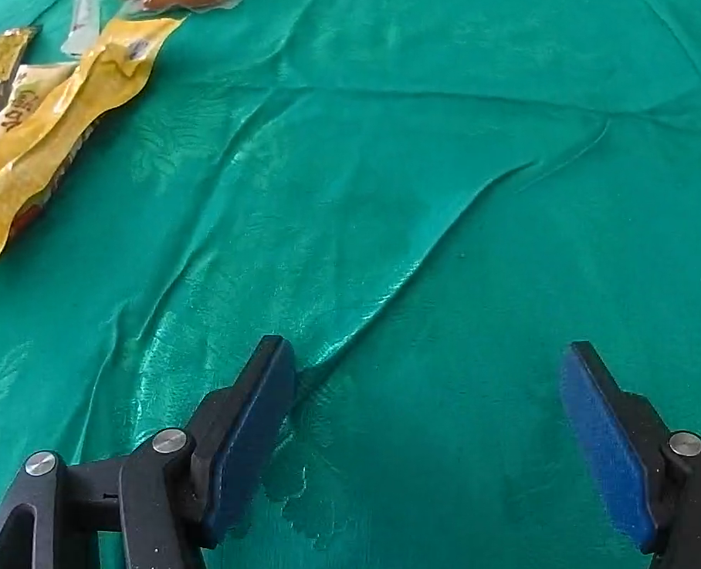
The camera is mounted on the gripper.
Measure the straight-line distance from the green-clothed counter at pixel (505,98) to the point at (55,202).
1) 14.0 inches 2) 7.9 inches 3) 4.4 inches
2
how far is the point at (649,49) from the point at (80,283) in real life
1) 12.6 inches 2) 19.1 inches 3) 8.3 inches
1
What distance is the green-clothed counter at pixel (505,98) from the camera at?
1) 7.6 inches 2) 3.8 inches
1
closest to cam between the point at (38,21) and the point at (55,202)?
1) the point at (55,202) 2) the point at (38,21)
1
I'd like the distance from the camera to the point at (649,49).
1) 5.4 inches 2) 8.8 inches
2
Measure the point at (330,147) to the point at (432,92), straight line.
1) 1.4 inches 2) 2.2 inches
2
